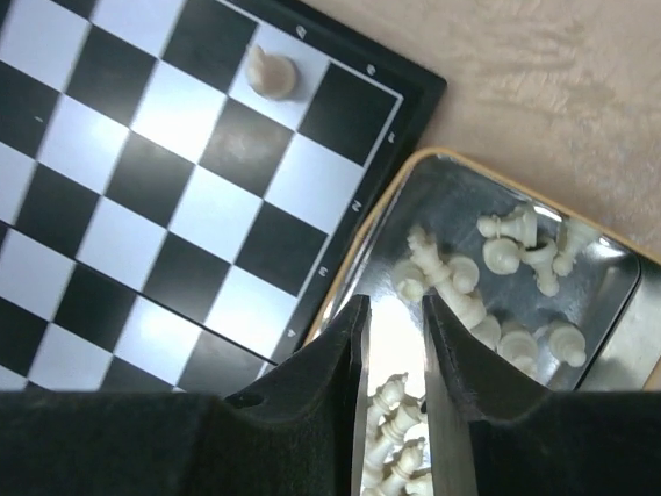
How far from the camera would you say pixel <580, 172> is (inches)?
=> 8.1 inches
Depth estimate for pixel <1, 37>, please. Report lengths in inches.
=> 9.0 inches
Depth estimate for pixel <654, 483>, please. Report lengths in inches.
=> 1.1 inches
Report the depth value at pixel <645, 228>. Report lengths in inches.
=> 8.1 inches
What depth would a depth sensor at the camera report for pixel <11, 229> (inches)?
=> 9.5 inches
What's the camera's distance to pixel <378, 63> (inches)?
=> 7.9 inches
